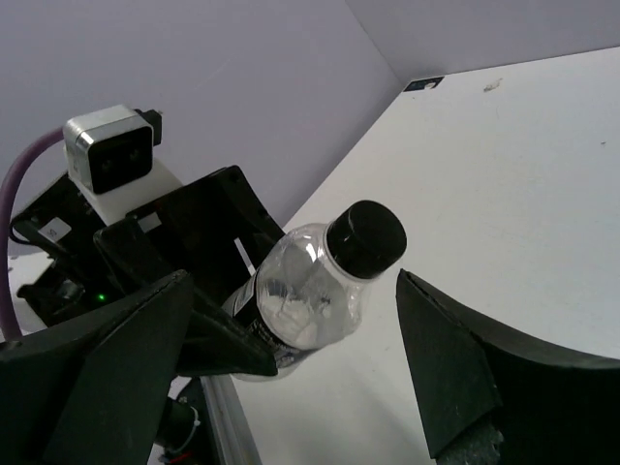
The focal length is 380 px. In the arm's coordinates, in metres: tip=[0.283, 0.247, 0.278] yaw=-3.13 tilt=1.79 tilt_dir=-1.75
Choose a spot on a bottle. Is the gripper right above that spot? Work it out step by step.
Bottle: pixel (310, 286)
Going straight down, the gripper lands: below the image
Gap right in the image ≈ -0.005 m
Gap up in the image ≈ 0.015 m
Image right, in the arm's axes = (cos(yaw), sin(yaw)) = (cos(-3.13), sin(-3.13)) = (-1.000, -0.012)
Image up, in the arm's axes = (-sin(yaw), cos(yaw)) = (0.012, -1.000)
Move = gap right × image right + gap up × image up = -0.005 × (-1.000, -0.012) + 0.015 × (0.012, -1.000) = (0.005, -0.015) m
Target = tip + move = (0.283, 0.247) + (0.005, -0.015) = (0.288, 0.232) m
Length of the move = √(0.005² + (-0.015)²) = 0.016 m
Lined up (within 0.02 m)? 0.016 < 0.02, so yes
